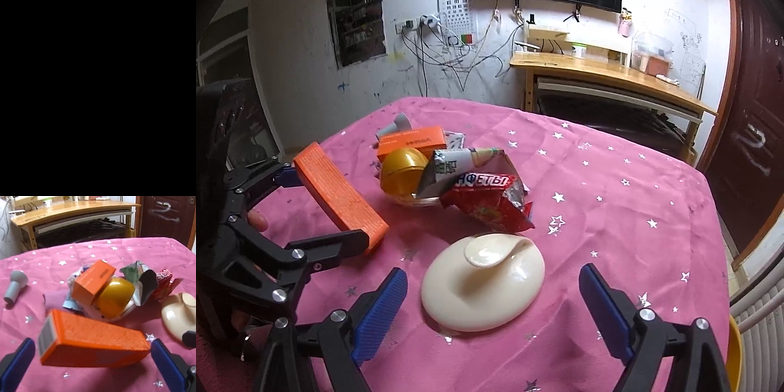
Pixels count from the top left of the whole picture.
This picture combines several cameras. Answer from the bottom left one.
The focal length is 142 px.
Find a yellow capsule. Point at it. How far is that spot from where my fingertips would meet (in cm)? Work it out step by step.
Where the fingertips would meet: pixel (92, 338), depth ≈ 13.1 cm
Yellow capsule: pixel (116, 297), depth ≈ 12.6 cm
Forward = object depth − fingertip depth = 12.6 − 13.1 = -0.5 cm
Right of the fingertips ≈ 2.1 cm
Down from the fingertips ≈ -3.9 cm
Distance = √(forward² + right² + down²) = √((-0.5)² + 2.1² + (-3.9)²) = 4.5 cm
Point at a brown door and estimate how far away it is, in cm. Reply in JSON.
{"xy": [168, 196], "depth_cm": 117.2}
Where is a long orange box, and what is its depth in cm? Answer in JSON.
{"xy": [90, 341], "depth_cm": 7.7}
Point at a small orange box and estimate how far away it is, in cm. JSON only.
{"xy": [92, 283], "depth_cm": 13.3}
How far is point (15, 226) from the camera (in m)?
1.135
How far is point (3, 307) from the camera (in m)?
0.186
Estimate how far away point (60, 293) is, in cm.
18.4
